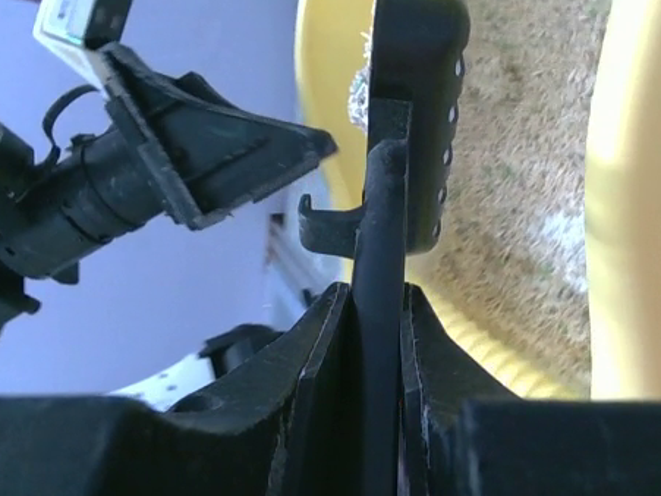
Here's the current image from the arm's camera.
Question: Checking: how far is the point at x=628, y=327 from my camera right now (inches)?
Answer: Its depth is about 6.7 inches.

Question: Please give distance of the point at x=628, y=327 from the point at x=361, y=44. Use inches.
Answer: Best guess: 9.8 inches.

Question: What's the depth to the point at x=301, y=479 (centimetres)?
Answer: I'd estimate 7.2 centimetres.

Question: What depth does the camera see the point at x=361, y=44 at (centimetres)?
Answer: That's 35.2 centimetres.

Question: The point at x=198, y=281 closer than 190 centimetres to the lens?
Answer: yes

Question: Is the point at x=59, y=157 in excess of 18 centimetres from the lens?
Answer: yes

